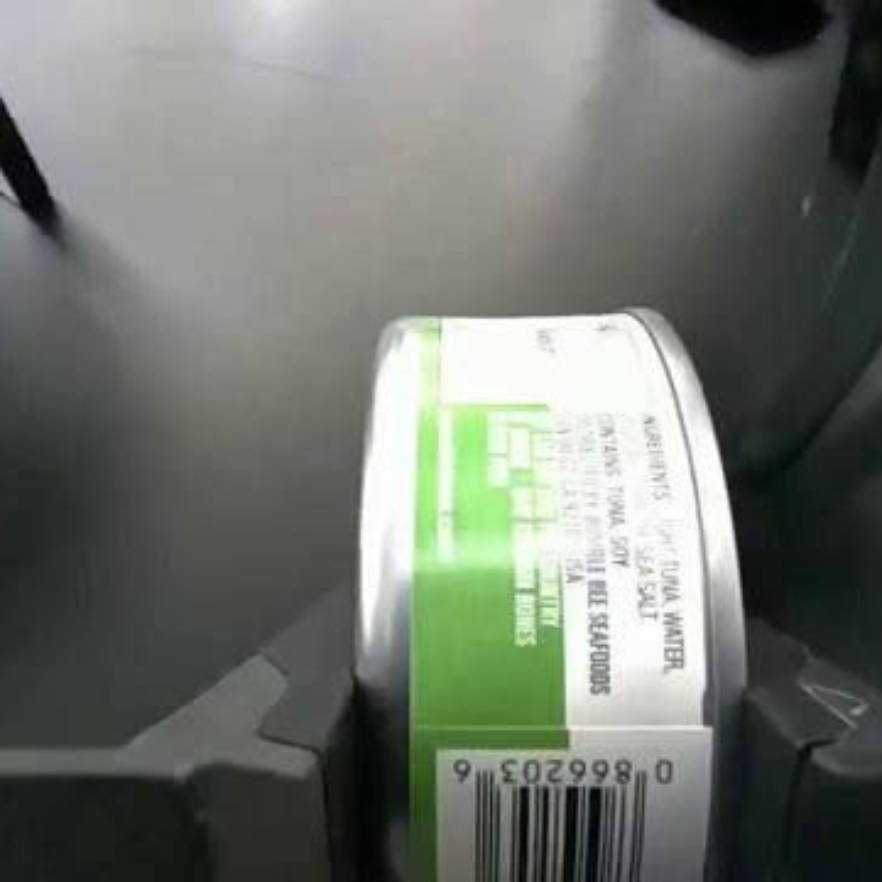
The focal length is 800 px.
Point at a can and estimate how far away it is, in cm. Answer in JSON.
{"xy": [552, 613], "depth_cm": 6.6}
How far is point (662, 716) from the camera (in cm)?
6.4
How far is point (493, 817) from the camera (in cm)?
6.6
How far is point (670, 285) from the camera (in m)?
0.22
